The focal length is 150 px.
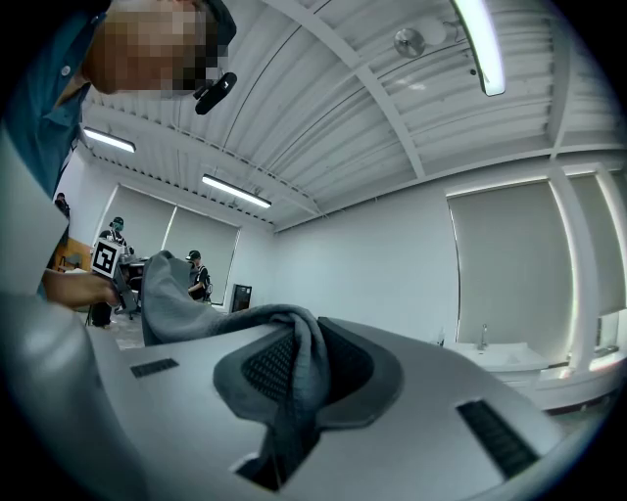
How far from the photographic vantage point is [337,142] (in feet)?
4.98

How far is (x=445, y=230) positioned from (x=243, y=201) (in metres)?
3.67

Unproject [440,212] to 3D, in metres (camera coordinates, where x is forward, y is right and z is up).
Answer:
(1.439, 1.514, 0.411)

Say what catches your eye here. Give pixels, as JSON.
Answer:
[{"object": "cloth", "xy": [300, 337]}]

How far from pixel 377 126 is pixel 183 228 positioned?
4.26 m

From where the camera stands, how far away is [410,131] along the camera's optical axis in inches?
45.58

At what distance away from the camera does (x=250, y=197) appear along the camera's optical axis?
2208 millimetres

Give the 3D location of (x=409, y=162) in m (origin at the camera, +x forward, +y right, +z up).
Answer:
(1.561, 1.232, 1.087)

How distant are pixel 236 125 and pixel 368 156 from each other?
1.66 m

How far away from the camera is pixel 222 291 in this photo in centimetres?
336.0

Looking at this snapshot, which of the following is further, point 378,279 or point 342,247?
point 342,247

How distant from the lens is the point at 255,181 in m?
2.09

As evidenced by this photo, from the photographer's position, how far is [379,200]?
2142 millimetres

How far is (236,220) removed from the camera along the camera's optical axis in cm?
360.1

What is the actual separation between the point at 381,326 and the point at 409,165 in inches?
83.24

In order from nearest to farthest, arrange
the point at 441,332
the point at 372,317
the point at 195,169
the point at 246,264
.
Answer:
the point at 441,332, the point at 372,317, the point at 195,169, the point at 246,264

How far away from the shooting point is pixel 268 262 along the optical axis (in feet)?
13.32

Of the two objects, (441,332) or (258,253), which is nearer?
(441,332)
